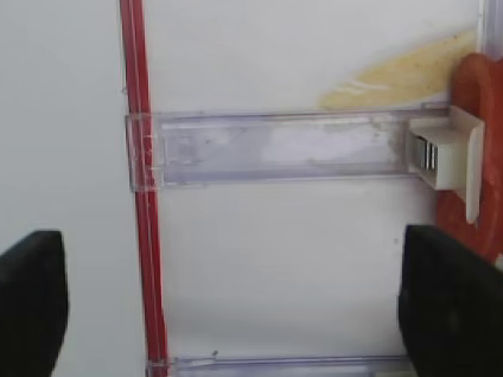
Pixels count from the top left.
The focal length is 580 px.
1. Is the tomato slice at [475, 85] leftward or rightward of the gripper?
Right
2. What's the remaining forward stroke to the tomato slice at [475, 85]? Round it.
0.13 meters
